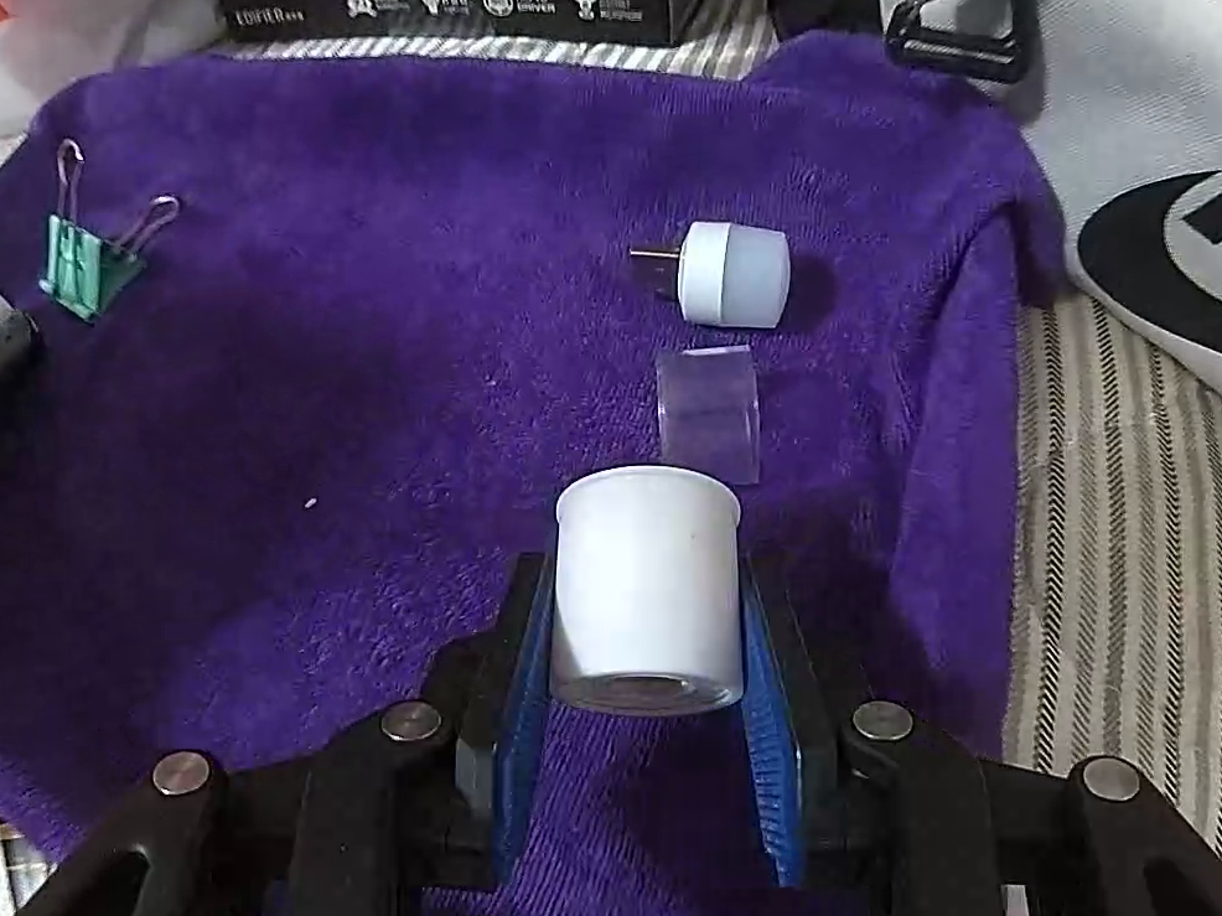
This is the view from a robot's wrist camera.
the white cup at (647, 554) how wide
about 2.6 cm
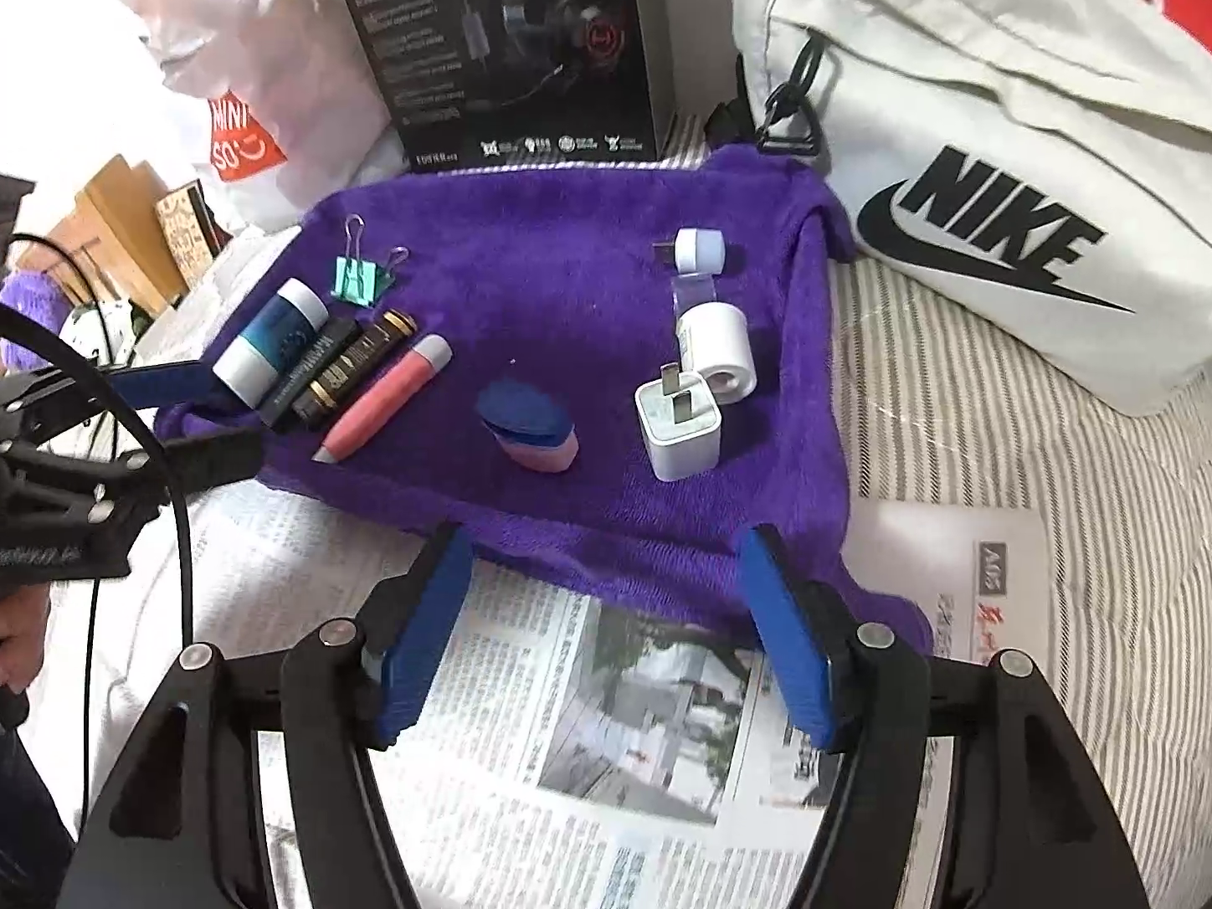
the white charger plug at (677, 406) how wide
about 2.7 cm
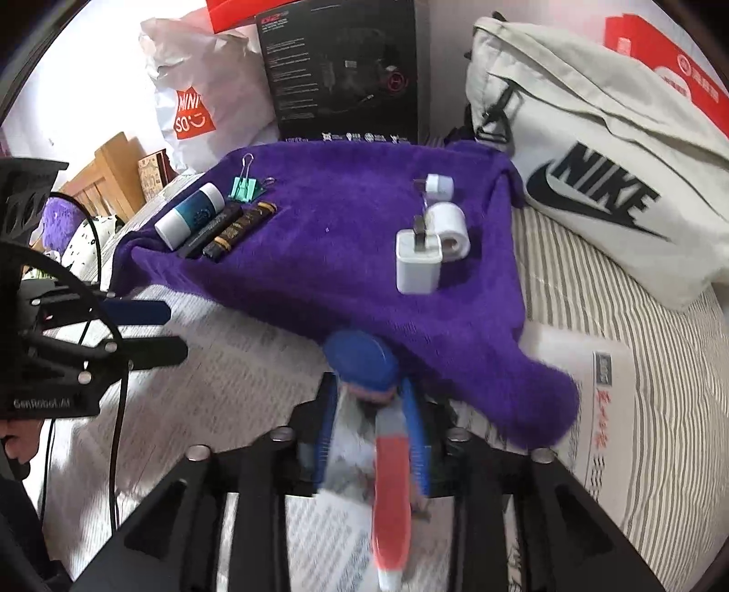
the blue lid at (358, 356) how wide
about 2.3 cm
